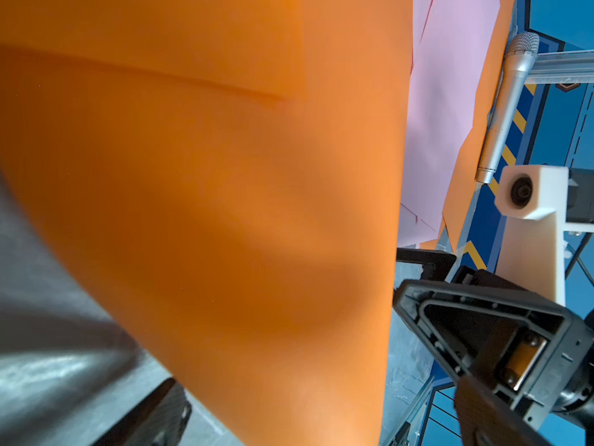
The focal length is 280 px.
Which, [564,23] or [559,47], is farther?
[559,47]

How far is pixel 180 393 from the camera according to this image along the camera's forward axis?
0.09m

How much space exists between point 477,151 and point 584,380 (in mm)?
385

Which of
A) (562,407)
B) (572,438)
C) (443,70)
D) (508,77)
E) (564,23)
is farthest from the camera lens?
(572,438)

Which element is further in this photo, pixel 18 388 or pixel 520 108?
pixel 520 108

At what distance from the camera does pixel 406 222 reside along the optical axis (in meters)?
0.28

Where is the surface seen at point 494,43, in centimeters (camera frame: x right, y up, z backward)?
(28.6, 24.1, -39.3)

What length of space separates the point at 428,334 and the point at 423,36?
0.656 feet

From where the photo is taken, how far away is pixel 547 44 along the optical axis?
1.828 feet

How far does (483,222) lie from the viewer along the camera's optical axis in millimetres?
661

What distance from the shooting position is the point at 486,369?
142 mm

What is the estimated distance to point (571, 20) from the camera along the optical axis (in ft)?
1.60

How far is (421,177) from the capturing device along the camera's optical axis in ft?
0.92

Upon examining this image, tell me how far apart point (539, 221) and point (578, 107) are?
2.117 ft

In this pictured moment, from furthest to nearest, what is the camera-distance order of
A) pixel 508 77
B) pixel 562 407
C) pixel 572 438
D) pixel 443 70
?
pixel 572 438, pixel 508 77, pixel 443 70, pixel 562 407

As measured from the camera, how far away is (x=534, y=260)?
167 mm

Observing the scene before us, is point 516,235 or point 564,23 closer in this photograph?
point 516,235

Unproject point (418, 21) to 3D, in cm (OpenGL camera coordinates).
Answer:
(8.7, 13.4, -20.0)

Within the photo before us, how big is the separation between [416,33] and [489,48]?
0.27 metres

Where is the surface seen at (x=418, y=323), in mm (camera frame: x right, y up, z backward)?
(65, -50, -145)

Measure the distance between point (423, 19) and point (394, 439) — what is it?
569 mm

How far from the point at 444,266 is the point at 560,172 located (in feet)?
0.31

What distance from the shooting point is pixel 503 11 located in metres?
0.39
